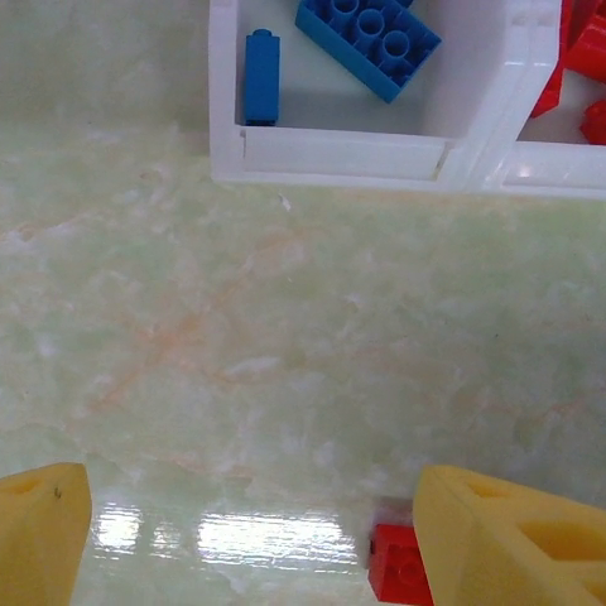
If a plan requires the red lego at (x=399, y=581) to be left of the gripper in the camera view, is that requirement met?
no
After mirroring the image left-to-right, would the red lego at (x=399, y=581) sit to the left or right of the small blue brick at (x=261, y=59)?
left
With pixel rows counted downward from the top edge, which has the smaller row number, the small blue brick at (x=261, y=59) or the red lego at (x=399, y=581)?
the small blue brick
